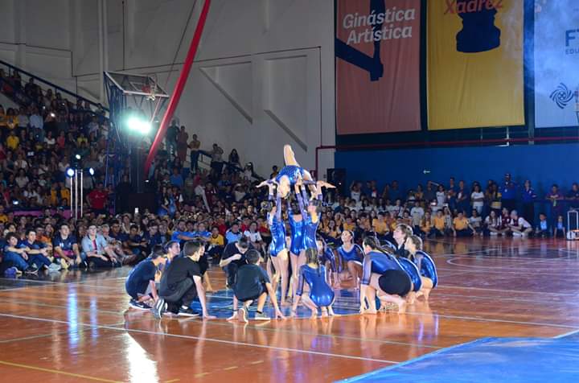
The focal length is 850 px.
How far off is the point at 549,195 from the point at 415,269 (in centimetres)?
1405

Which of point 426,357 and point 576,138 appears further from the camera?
point 576,138

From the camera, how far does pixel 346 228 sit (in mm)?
21250

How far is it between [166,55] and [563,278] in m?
21.2

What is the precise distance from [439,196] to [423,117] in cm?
293

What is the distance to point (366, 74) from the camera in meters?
27.7

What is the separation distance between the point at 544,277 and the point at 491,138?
41.2 ft

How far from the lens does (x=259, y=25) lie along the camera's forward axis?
29.8m

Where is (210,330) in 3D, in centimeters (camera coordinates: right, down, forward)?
(-87, 153, 935)

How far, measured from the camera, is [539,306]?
10688 millimetres

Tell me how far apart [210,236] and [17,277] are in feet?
14.8

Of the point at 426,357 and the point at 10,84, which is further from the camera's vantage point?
the point at 10,84

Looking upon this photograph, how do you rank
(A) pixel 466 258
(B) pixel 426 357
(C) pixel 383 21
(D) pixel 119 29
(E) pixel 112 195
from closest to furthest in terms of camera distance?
(B) pixel 426 357 < (A) pixel 466 258 < (E) pixel 112 195 < (C) pixel 383 21 < (D) pixel 119 29

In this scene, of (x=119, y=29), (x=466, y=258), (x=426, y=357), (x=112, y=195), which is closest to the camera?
(x=426, y=357)

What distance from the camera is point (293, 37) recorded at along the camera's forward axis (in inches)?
1145

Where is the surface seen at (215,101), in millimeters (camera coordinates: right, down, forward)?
(-2731, -3292, 31219)

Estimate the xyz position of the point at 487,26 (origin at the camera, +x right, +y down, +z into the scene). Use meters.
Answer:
(5.88, -4.88, 25.23)

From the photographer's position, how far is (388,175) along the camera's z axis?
27.5 m

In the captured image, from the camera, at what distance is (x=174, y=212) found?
2347 cm

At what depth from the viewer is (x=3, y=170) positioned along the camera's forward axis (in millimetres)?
23266

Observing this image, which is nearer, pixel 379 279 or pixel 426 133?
pixel 379 279

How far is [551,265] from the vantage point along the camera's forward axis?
15.6 m

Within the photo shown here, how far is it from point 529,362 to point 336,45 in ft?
73.1
